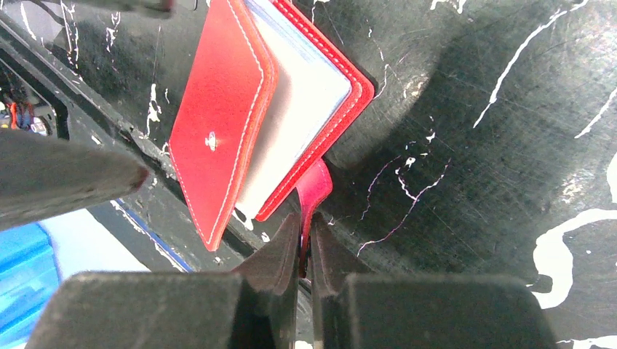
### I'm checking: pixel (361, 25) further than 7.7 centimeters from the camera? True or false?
True.

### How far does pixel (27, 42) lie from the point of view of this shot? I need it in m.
Close to 0.255 meters.

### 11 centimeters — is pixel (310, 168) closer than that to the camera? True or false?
False.

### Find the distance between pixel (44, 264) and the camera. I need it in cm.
It's roughly 44.3 centimeters from the lens.

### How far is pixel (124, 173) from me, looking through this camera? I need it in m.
Around 0.100 meters.

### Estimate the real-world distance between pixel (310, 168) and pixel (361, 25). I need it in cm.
Roughly 6.6 centimeters.

